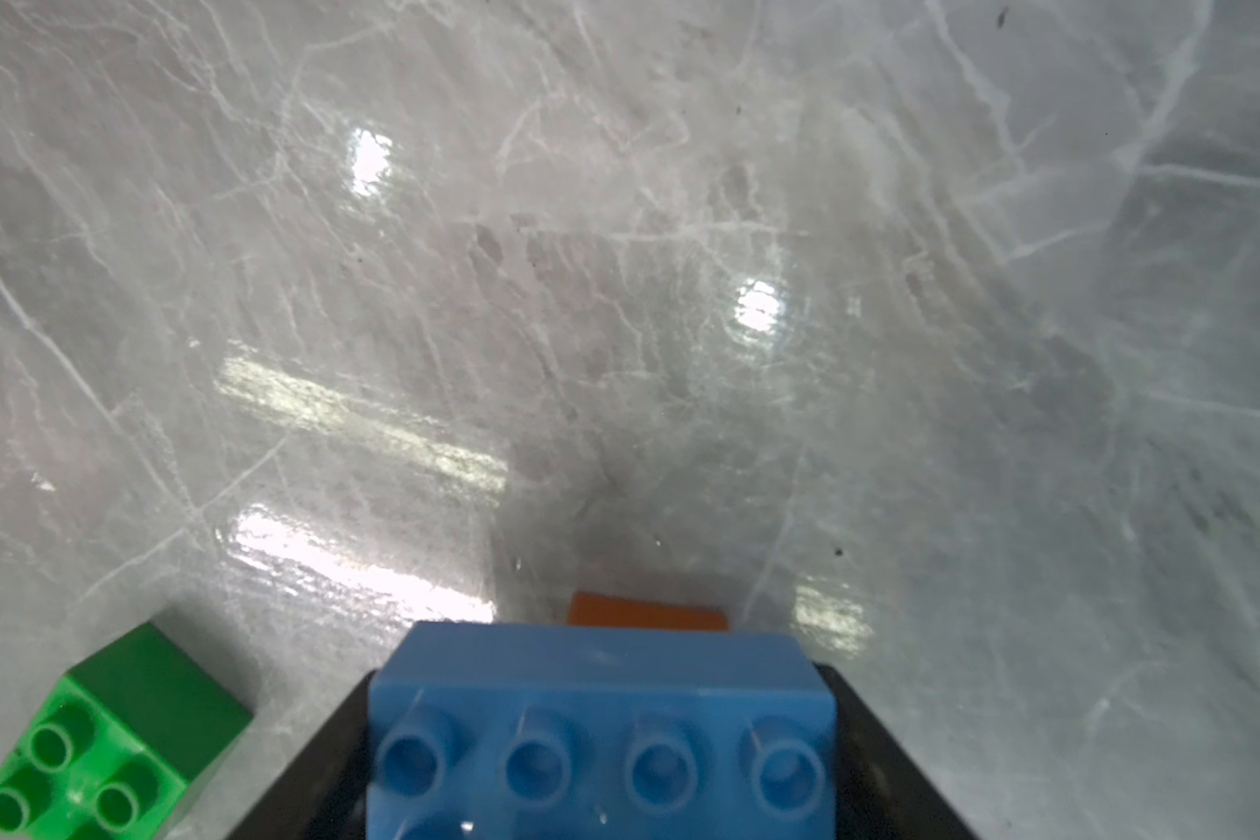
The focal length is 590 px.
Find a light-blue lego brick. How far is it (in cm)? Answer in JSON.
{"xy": [598, 764], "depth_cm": 7.6}
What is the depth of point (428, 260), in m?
0.12
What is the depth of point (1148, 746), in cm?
11.6
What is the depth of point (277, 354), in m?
0.12
